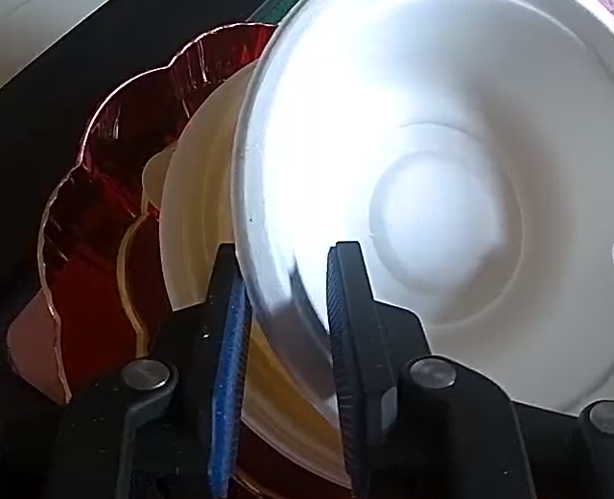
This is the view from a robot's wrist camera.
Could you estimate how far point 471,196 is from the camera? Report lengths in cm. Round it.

17

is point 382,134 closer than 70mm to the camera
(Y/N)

N

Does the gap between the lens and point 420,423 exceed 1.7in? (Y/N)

Y

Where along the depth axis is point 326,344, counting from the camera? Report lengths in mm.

110

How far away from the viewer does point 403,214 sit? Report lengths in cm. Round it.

16

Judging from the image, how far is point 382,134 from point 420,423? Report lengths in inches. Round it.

4

